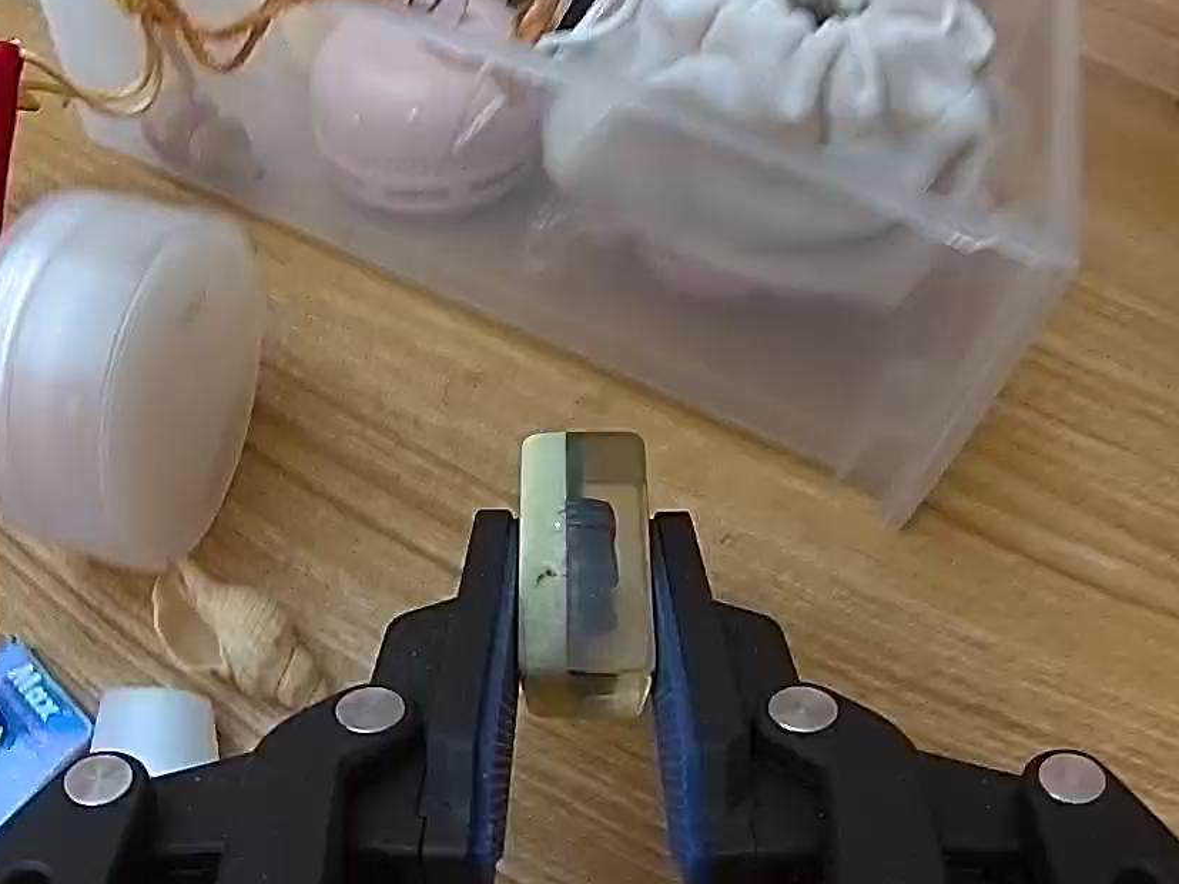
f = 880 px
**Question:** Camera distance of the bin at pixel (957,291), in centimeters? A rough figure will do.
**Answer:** Close to 13 centimeters.

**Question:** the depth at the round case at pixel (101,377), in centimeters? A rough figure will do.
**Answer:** Estimated at 12 centimeters.

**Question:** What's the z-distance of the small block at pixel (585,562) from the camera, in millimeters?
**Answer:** 104 millimeters from the camera.

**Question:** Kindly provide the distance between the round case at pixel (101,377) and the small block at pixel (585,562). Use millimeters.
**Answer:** Around 74 millimeters.

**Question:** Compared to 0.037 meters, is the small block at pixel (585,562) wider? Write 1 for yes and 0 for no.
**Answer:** 0

